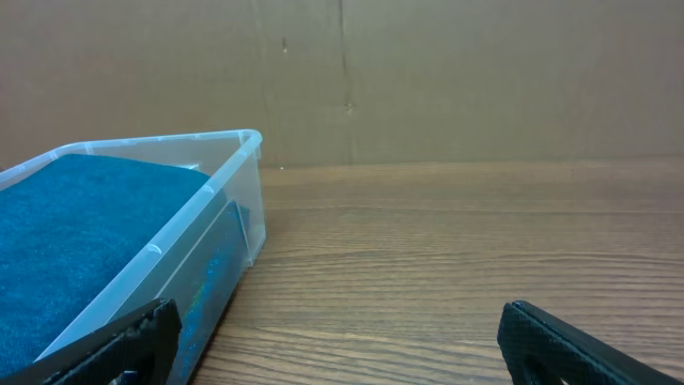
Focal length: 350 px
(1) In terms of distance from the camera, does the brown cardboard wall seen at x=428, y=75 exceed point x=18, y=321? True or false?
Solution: True
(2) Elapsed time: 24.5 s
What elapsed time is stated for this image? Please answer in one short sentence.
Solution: The stated elapsed time is 24.5 seconds.
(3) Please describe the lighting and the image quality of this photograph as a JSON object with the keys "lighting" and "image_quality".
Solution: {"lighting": "even and diffuse, without harsh shadows", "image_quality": "generally clear"}
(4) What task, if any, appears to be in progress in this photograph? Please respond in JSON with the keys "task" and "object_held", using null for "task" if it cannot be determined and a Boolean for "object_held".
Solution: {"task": null, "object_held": false}
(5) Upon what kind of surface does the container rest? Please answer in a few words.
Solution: A brown wood-grain surface.
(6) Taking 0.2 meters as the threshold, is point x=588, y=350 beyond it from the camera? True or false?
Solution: False
